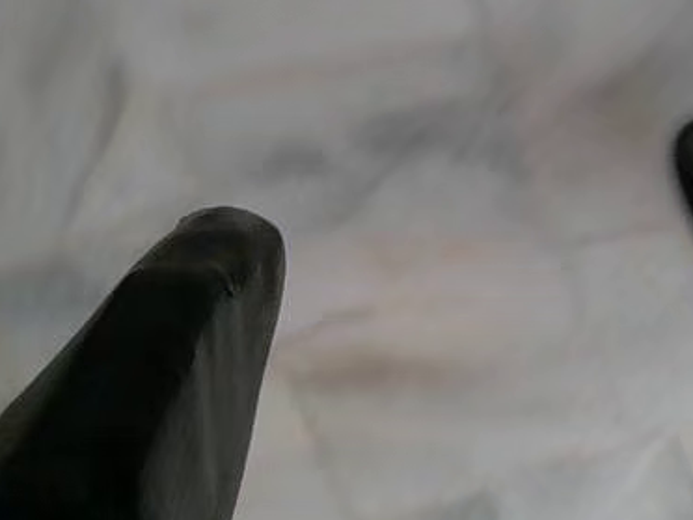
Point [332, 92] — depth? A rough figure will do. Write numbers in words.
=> Twenty-five inches
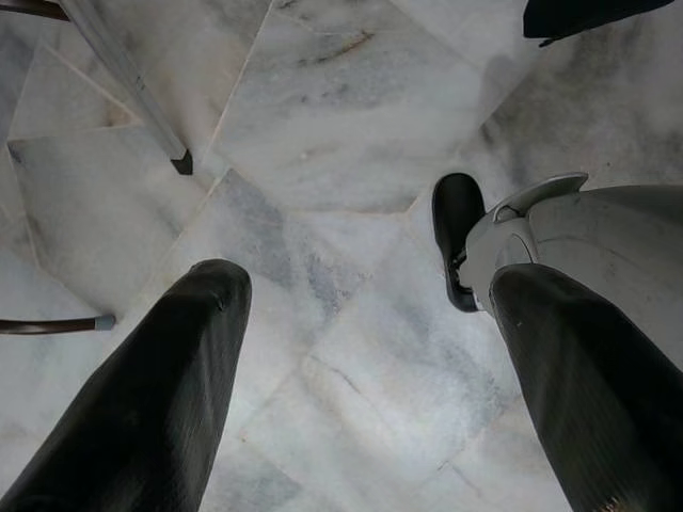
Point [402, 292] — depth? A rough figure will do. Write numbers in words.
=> Twenty-five inches
